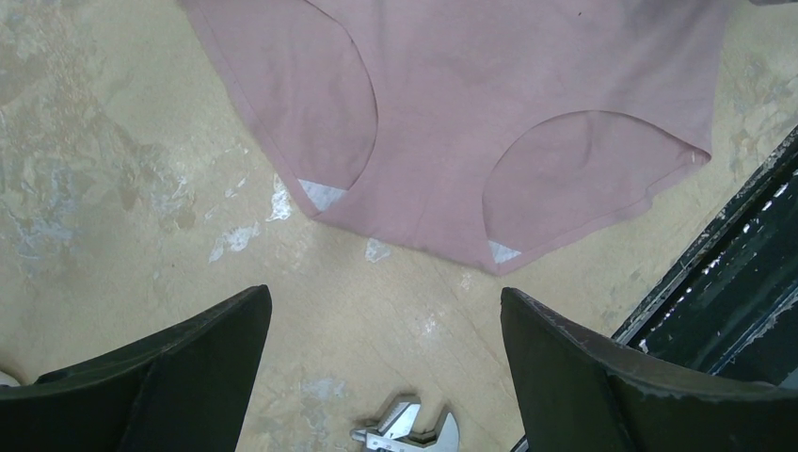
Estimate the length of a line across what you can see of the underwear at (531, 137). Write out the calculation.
Real span ≈ 30.6 cm
Edge pixels: (256, 137), (710, 137)
Span in the image = 710 − 256 = 454 px
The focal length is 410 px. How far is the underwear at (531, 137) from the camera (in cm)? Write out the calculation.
Distance = focal length × real span ÷ span in the image = 410 × 30.6 ÷ 454 = 27.6 cm
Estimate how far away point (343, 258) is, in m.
0.28
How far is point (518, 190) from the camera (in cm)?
27.5
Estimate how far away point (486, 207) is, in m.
0.28
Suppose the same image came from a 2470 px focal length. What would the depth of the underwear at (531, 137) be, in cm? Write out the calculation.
Distance = focal length × real span ÷ span in the image = 2470 × 30.6 ÷ 454 = 166.5 cm
